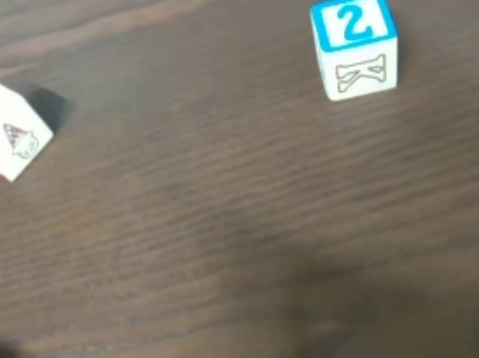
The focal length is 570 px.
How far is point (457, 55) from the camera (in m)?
0.240
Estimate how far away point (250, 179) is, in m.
0.232
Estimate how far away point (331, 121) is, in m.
0.237
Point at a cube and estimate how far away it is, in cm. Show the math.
Pixel: (354, 27)
Opposite edges: (316, 52), (395, 36)
Size in pixels = √((395 - 316)² + (52 - 36)²) = 81 px
Real size ≈ 3.0 cm
Distance = focal length · real size / size in pixels = 570 · 3.0 / 81 = 21.1 cm
